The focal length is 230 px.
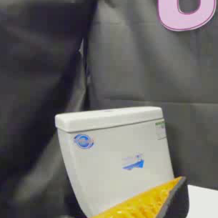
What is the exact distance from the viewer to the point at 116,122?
0.628 meters

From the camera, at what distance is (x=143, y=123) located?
676 mm

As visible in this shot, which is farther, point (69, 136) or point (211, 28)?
point (211, 28)

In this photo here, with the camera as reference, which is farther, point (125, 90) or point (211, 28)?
point (125, 90)

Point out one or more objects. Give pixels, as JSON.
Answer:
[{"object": "white ceramic toilet", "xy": [195, 212]}]

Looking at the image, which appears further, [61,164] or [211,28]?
[61,164]

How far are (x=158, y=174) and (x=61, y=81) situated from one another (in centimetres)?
56.6

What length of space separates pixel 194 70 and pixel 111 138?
428 mm

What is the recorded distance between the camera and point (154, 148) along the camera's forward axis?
68.4cm

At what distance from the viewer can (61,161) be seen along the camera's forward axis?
896 millimetres

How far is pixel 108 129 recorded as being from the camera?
61.6 cm

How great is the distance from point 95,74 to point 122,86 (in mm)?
152

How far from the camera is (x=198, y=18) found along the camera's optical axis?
75.5 cm

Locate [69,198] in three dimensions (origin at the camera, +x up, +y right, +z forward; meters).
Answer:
(-0.388, -0.211, 0.895)

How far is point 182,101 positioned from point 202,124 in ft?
0.405

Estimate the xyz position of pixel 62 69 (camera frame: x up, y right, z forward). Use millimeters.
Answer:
(173, -209, 968)

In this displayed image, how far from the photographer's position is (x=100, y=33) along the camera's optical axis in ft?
3.408

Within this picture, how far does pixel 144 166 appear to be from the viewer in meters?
0.660
